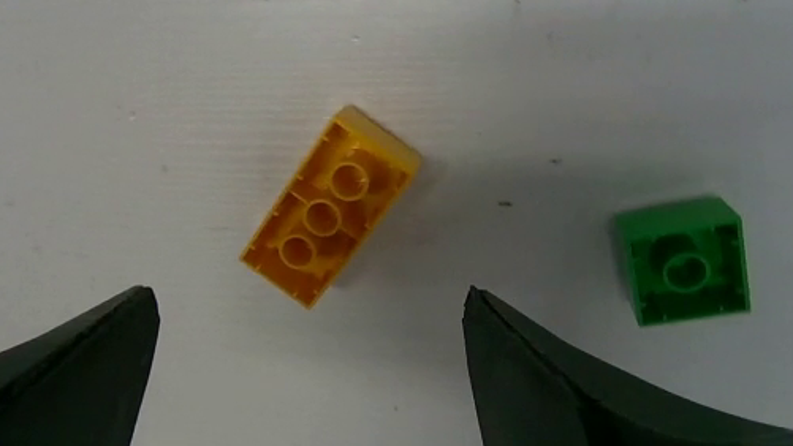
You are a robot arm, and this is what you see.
- Suppose the frame gets spun around a half turn. Would the small green brick at (686, 260) then be to the left or right of the orange lego at (358, 168)?
- left
- If the orange lego at (358, 168) shifted slightly left in the frame, would the horizontal distance between the orange lego at (358, 168) and the small green brick at (686, 260) shrink?
- no
